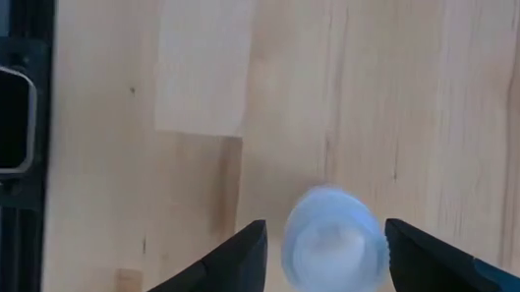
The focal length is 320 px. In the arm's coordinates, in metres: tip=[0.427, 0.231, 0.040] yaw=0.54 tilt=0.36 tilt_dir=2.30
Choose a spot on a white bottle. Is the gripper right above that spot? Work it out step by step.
White bottle: pixel (335, 247)
Where the gripper would land: (331, 231)
Error right in the picture: about 0.001 m
Error up in the picture: about -0.001 m
Picture right, in the arm's axes = (cos(yaw), sin(yaw)) = (cos(0.54), sin(0.54)) = (0.858, 0.514)
Picture up, in the arm's axes = (-sin(yaw), cos(yaw)) = (-0.514, 0.858)
Move = error right * picture right + error up * picture up = 0.001 * (0.858, 0.514) + (-0.001) * (-0.514, 0.858) = (0.001, 0.000) m
Target = tip + move = (0.427, 0.231) + (0.001, 0.000) = (0.428, 0.231) m
Length of the move = sqrt(0.001^2 + 0.000^2) = 0.001 m
Lined up (within 0.02 m)? 0.001 < 0.02, so yes
